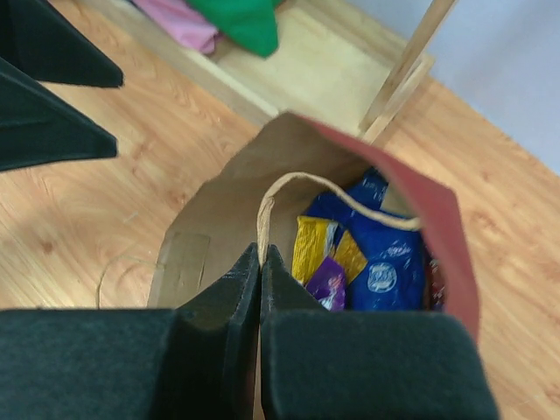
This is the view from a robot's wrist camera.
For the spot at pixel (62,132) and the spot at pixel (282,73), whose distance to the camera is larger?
The spot at pixel (282,73)

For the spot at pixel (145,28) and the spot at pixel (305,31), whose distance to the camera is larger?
The spot at pixel (305,31)

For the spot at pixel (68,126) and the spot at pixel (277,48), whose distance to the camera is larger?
The spot at pixel (277,48)

